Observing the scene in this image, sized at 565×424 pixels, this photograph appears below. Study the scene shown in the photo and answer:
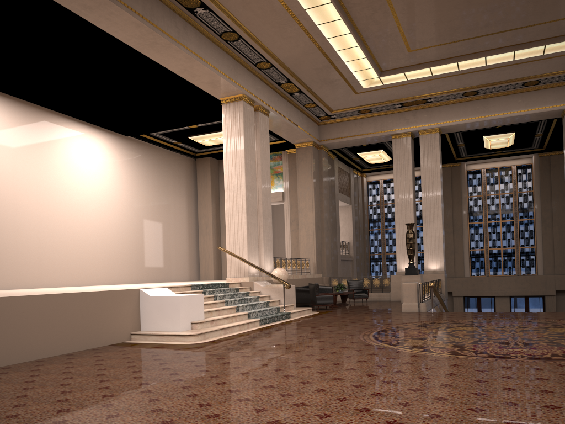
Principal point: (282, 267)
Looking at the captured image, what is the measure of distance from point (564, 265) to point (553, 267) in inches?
16.9

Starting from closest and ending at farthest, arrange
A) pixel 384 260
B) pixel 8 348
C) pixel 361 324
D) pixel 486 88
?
pixel 8 348 < pixel 361 324 < pixel 486 88 < pixel 384 260

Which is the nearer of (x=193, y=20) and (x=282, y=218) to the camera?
(x=193, y=20)

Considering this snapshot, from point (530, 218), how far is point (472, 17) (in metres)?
13.7

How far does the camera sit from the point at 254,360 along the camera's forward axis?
6.58 meters

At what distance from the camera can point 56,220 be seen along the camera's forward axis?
14.7 metres

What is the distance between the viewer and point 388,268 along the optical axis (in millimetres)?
26094

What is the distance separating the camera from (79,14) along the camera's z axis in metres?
9.47

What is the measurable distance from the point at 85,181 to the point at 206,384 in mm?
12668

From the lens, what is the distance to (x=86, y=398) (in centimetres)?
479

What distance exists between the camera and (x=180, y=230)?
67.3 ft

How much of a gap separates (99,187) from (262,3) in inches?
335

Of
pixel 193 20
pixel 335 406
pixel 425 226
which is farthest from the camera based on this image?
pixel 425 226

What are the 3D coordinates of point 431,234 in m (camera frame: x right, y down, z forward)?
(5.54, -1.25, 18.10)

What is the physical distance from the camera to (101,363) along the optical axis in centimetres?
676

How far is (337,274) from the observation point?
21.6m

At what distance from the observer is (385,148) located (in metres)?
21.3

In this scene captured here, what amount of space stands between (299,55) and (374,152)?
871cm

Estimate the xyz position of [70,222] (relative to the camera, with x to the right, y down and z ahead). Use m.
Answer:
(-6.65, -1.41, 15.24)

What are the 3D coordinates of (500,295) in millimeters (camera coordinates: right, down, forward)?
(10301, 1312, 22948)

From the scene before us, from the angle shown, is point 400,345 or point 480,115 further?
point 480,115

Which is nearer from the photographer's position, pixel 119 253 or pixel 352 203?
pixel 119 253

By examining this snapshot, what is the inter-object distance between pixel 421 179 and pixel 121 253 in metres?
11.3
